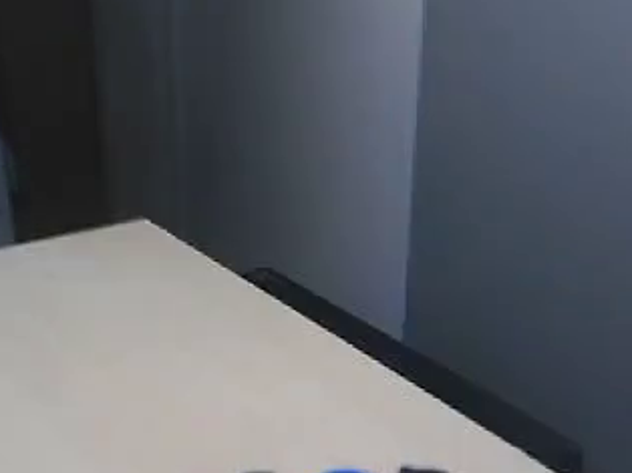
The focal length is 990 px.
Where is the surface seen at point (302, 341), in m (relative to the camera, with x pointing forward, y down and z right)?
(0.775, 0.082, -0.010)

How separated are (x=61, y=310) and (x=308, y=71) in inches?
21.23

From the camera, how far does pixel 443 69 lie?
3.270ft

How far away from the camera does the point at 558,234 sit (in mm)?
911

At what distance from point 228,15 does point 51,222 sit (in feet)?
2.164

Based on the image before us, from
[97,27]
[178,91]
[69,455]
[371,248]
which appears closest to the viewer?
[69,455]

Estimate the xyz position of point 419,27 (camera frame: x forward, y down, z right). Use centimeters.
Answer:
(104.2, -21.8, 10.8)

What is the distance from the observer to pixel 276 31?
1275 mm

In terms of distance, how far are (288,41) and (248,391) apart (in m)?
0.656

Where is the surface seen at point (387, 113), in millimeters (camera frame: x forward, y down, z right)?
(1116, -138, 80)

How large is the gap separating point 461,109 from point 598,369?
0.287 m

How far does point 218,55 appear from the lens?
4.643 feet

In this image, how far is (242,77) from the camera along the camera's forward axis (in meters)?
1.376

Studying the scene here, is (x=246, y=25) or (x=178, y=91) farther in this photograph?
(x=178, y=91)

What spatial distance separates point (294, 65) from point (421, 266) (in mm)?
326

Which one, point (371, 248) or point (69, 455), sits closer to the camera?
point (69, 455)

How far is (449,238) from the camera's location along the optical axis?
3.454ft

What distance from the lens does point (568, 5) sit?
839 mm

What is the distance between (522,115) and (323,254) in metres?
0.447

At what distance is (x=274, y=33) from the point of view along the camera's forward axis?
128.1cm

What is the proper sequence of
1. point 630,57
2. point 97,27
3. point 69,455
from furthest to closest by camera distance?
point 97,27 → point 630,57 → point 69,455

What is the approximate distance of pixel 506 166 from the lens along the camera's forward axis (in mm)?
951

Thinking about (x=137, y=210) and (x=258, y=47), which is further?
(x=137, y=210)
